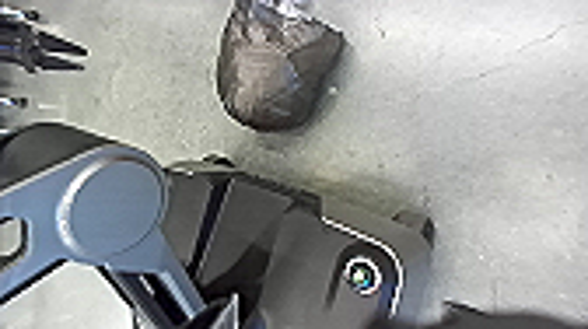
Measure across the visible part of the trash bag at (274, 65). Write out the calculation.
Actual span ≈ 25.3 cm
Endpoints: (221, 41), (320, 87)
Span in pixels = √((320 − 221)² + (87 − 41)²) = 109 px
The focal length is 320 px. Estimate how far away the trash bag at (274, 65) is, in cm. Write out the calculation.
Depth = focal length × actual span ÷ span in pixels = 320 × 25.3 ÷ 109 = 74.3 cm
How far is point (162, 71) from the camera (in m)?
1.21
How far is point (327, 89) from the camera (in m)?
0.84
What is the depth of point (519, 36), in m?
0.63
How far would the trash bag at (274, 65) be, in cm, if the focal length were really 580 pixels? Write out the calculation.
Depth = focal length × actual span ÷ span in pixels = 580 × 25.3 ÷ 109 = 134.6 cm
